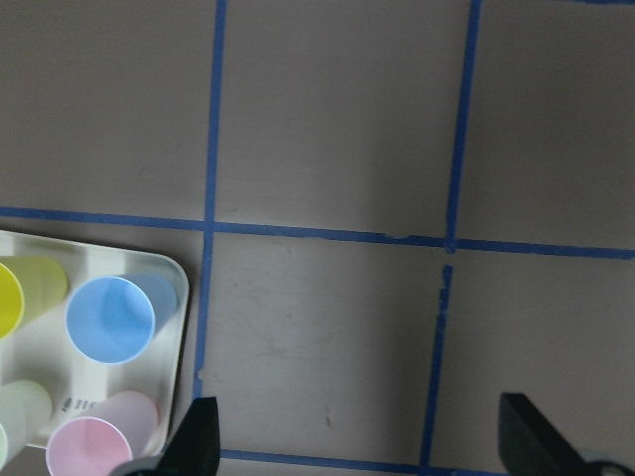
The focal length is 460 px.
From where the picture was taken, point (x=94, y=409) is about 42 centimetres away.
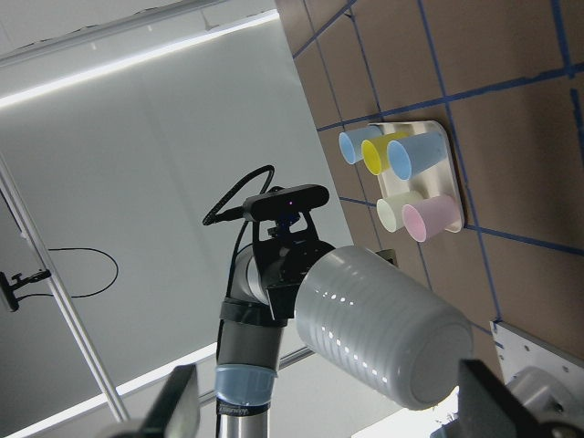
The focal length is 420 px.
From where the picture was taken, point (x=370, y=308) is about 23 centimetres away.
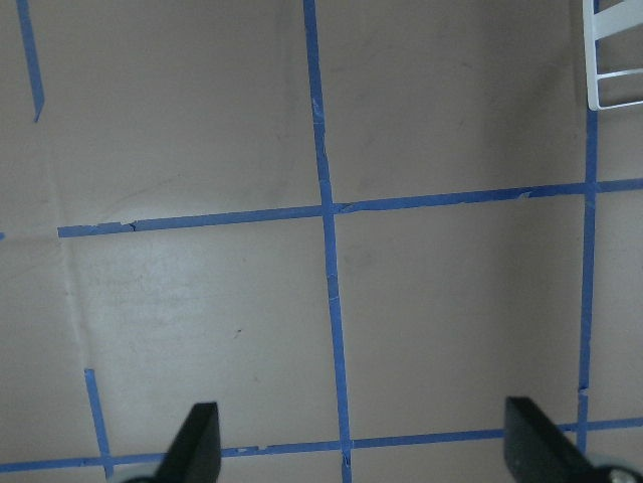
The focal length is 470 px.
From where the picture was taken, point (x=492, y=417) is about 47 centimetres away.
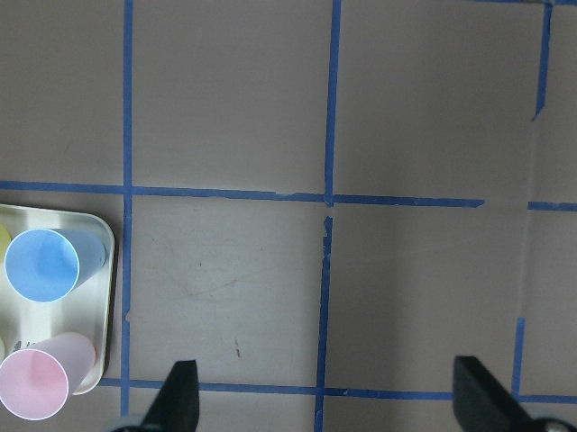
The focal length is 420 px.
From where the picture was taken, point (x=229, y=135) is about 49 centimetres away.
